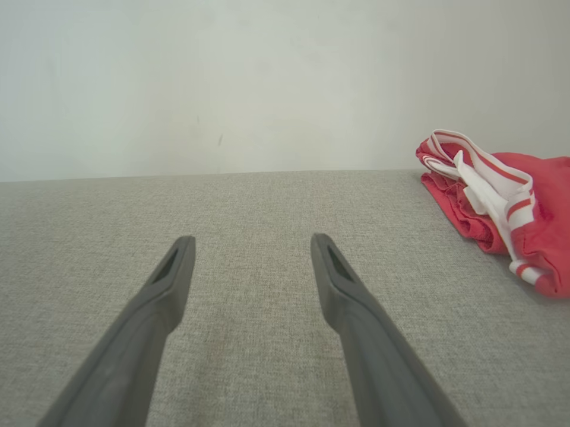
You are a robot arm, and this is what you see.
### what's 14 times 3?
42

### Need depth of the pale wall at (179, 89) from the camera. In cm, please. Leave out the unit.
45.9

### Depth of the point at (218, 167) from the viewer, in cm? Leave out the unit.
51.3

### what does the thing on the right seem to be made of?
some kind of fabric

### From the camera's point of view, is the point at (171, 286) or the point at (409, 58) farther away?
point at (409, 58)

### How far from the pale wall at (179, 89) is the point at (409, 58), in cm? Leave out the unit.
34.3

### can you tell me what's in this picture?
a folded red cloth item with white striped trim sits on a grey-beige fabric surface by a pale wall, with two dark gripper fingers in the foreground.

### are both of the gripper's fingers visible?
yes, both are

